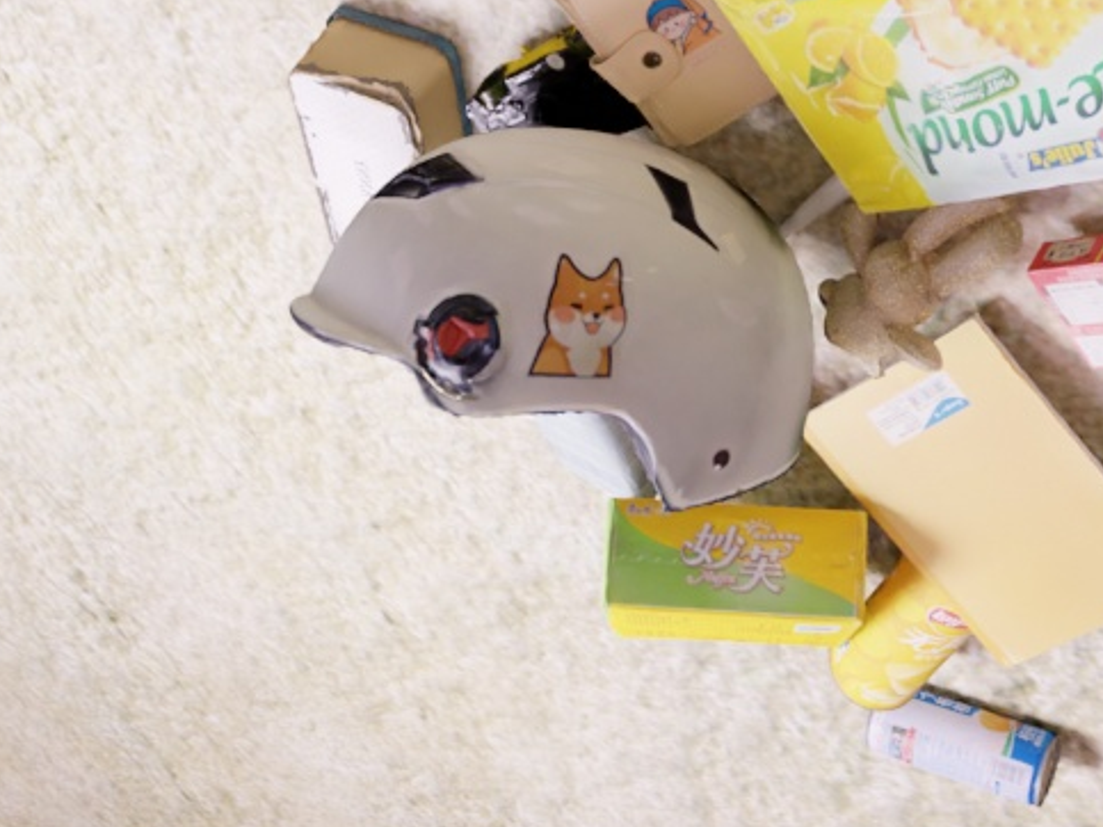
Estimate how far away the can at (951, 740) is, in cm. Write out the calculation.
Endpoints: (870, 715), (1052, 773)
Physical size: about 13.8 cm
Size in pixels = sqrt((1052 - 870)^2 + (773 - 715)^2) = 191 px
Focal length: about 2100 px
Depth = focal length * physical size / size in pixels = 2100 * 13.8 / 191 = 151.7 cm
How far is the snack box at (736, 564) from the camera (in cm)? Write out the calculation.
Endpoints: (606, 565), (866, 577)
Physical size: about 16.4 cm
Size in pixels = sqrt((866 - 606)^2 + (577 - 565)^2) = 260 px
Depth = focal length * physical size / size in pixels = 2100 * 16.4 / 260 = 132.5 cm
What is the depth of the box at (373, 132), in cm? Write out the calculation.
Endpoints: (340, 5), (340, 234)
Physical size: about 13.6 cm
Size in pixels = 234 - 5 = 229 px
Depth = focal length * physical size / size in pixels = 2100 * 13.6 / 229 = 124.7 cm
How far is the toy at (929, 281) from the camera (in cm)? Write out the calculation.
Endpoints: (1006, 198), (872, 373)
Physical size: about 11.9 cm
Size in pixels = sqrt((1006 - 872)^2 + (373 - 198)^2) = 220 px
Depth = focal length * physical size / size in pixels = 2100 * 11.9 / 220 = 113.6 cm
